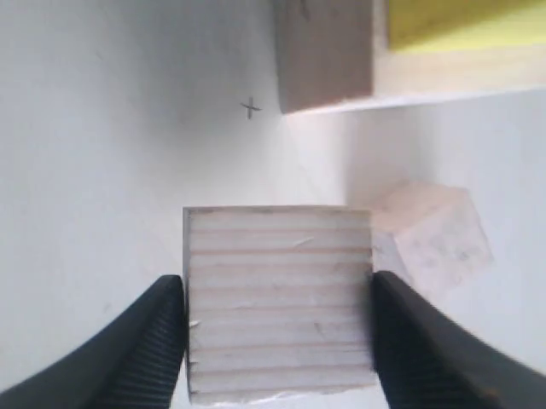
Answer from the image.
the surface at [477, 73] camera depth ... 127 millimeters
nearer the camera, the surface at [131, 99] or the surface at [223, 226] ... the surface at [223, 226]
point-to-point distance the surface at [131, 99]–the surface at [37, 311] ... 95 millimeters
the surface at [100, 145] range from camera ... 173 millimeters
